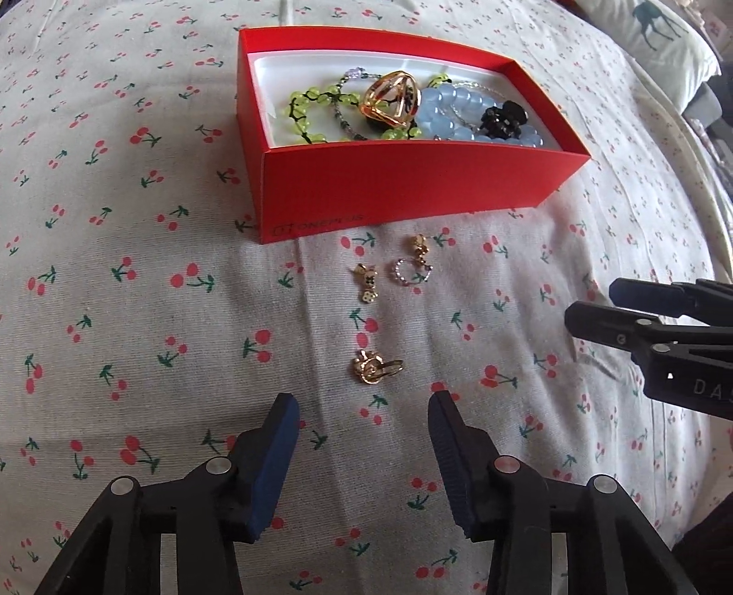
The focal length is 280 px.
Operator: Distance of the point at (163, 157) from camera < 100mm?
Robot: no
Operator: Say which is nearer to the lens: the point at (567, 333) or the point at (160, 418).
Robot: point at (160, 418)
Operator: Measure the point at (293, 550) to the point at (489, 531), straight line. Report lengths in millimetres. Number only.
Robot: 78
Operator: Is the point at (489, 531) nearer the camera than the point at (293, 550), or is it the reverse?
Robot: point at (489, 531)
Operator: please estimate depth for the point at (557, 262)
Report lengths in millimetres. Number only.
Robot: 188
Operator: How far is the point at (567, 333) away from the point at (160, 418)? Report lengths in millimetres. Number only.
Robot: 205
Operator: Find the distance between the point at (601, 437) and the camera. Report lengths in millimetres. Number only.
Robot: 143
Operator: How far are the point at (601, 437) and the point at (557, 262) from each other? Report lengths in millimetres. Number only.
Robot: 110
